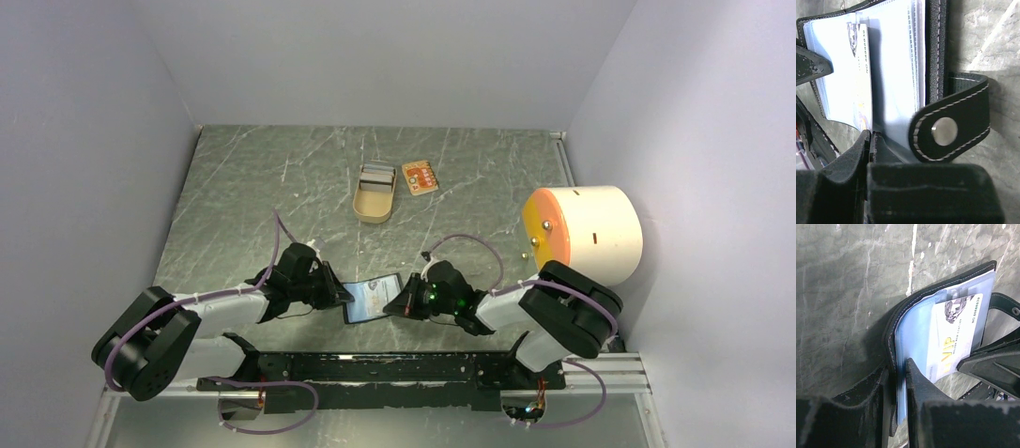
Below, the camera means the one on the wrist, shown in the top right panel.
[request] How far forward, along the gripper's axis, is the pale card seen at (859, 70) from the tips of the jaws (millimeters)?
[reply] 34
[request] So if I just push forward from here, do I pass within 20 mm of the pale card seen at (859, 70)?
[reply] Nope
